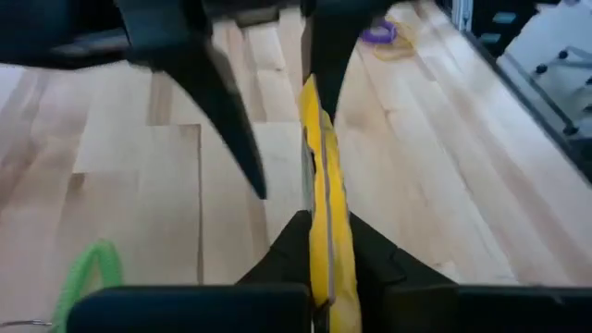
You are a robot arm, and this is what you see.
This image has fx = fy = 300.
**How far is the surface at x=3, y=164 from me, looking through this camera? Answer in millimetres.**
204 mm.

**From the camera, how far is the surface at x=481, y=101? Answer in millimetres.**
340 mm.

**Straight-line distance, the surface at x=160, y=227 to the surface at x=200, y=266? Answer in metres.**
0.039 m.

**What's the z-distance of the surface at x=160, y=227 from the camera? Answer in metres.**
0.197 m.

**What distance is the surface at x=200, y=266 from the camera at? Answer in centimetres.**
18.7 cm.

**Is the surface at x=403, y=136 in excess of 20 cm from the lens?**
Yes.

